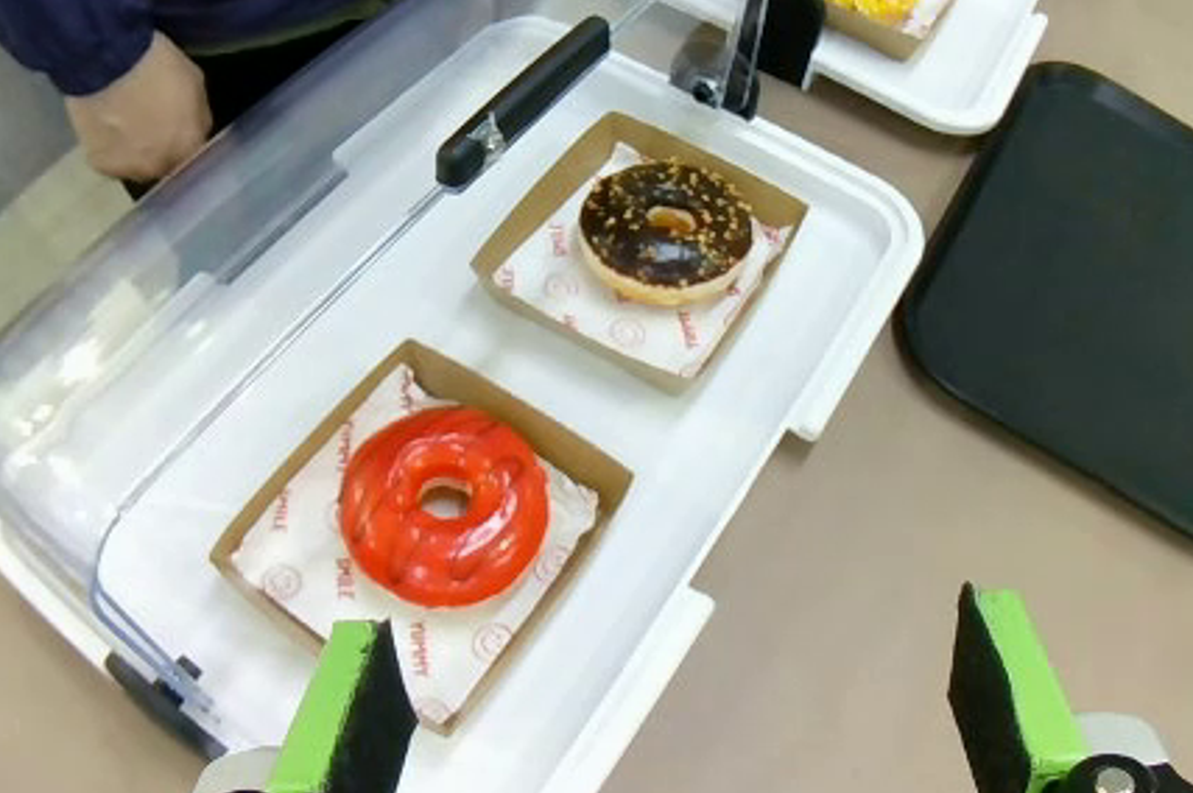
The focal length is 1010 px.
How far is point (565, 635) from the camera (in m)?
0.425
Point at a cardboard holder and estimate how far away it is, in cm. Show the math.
Location: (778, 210)
Opposite edges: (531, 189), (756, 307)
Size in the image = sqrt((756 - 531)**2 + (307 - 189)**2) = 254 px
Real size ~ 13.7 cm
Distance = focal length * real size / size in the image = 1010 * 13.7 / 254 = 54.5 cm
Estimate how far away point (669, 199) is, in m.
0.545
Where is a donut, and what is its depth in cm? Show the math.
Location: (428, 559)
Opposite edges: (352, 555), (537, 462)
Size in the image = sqrt((537 - 352)**2 + (555 - 462)**2) = 207 px
Real size ~ 8.9 cm
Distance = focal length * real size / size in the image = 1010 * 8.9 / 207 = 43.4 cm
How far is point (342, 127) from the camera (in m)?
0.346
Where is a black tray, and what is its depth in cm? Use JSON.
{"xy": [1113, 294], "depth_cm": 58.1}
